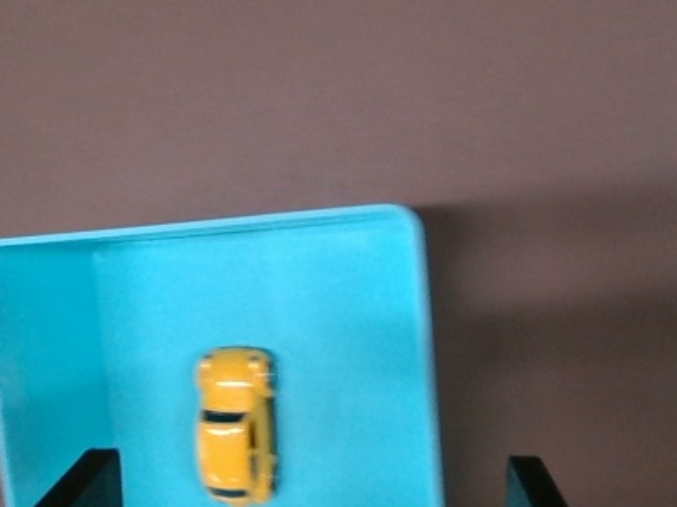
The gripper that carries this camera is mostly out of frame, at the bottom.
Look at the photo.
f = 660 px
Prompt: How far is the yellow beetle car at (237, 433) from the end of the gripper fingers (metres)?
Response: Close to 0.258 m.

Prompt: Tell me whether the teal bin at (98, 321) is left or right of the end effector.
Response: Looks like left.

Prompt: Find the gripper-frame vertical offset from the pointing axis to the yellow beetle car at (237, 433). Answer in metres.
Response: Move the gripper 0.076 m down.

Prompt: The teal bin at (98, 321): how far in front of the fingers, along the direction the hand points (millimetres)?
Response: 292 mm ahead.

